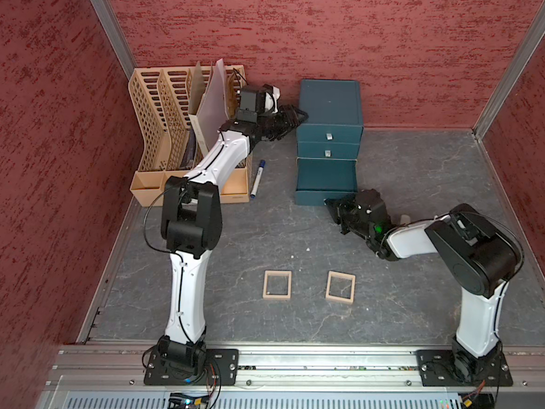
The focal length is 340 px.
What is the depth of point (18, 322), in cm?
66.1
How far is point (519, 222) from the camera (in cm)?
105.7
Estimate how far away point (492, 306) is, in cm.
56.5
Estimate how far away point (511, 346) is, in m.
0.80
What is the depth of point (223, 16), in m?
0.94
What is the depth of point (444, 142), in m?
1.20
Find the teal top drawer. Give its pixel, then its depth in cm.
(349, 133), 96.2 cm
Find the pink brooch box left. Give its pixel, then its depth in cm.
(276, 284), 88.0 cm
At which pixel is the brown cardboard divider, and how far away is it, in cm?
(195, 76), 99.5 cm
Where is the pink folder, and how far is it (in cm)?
(214, 107), 94.5 cm
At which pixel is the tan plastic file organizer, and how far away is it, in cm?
(161, 95), 99.1 cm
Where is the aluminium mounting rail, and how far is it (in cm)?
(265, 370), 76.8 cm
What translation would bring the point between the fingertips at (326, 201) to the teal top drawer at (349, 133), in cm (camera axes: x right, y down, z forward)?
6.4, -19.6, -1.9
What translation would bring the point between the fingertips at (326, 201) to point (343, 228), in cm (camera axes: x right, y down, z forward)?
4.0, 6.2, -7.5
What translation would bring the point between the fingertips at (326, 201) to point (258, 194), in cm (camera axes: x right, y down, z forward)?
-20.7, -1.5, 6.7
